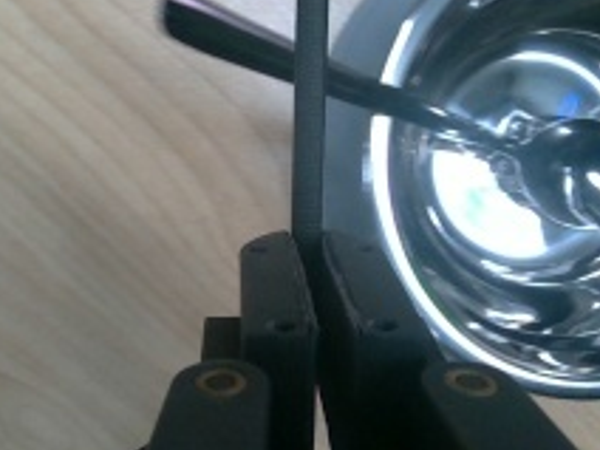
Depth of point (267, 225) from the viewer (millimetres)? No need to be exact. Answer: around 216 millimeters
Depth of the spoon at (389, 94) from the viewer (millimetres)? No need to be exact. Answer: around 160 millimeters
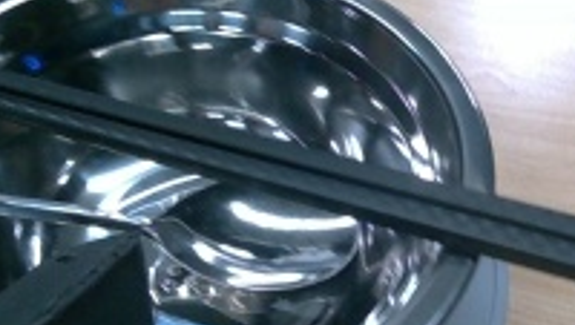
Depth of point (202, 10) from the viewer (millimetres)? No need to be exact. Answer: around 185 millimeters
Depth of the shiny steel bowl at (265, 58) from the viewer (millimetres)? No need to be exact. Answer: around 185 millimeters
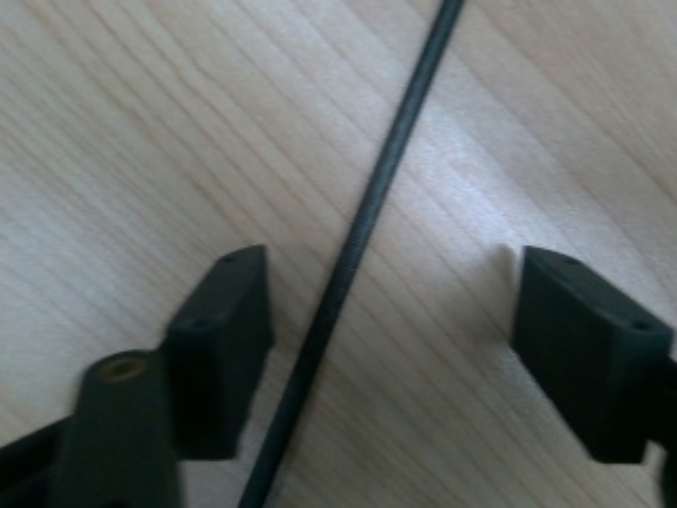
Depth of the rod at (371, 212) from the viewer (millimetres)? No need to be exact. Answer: around 106 millimeters
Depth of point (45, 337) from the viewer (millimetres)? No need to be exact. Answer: around 109 millimeters
